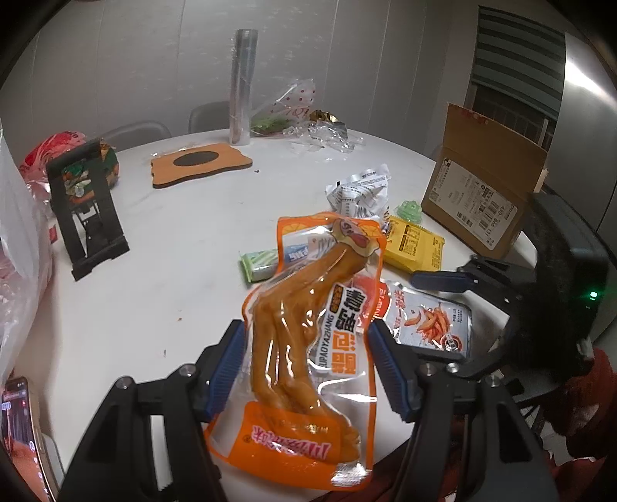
- the point at (469,90)/the point at (280,239) closer to camera: The point at (280,239)
- the point at (378,280) depth estimate: 14.3 cm
- the point at (398,429) camera distance: 11.9 cm
- depth to the point at (337,312): 12.1 cm
